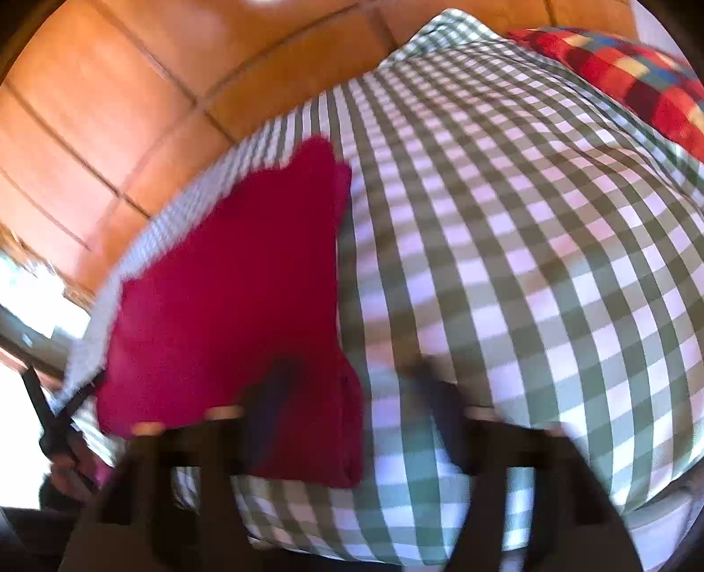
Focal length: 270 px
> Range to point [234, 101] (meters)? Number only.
0.437
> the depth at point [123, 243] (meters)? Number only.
0.658
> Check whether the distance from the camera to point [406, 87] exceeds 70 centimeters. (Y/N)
N.
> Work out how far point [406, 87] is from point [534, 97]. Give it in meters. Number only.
0.194
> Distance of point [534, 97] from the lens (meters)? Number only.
0.209
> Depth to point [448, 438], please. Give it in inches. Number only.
2.9
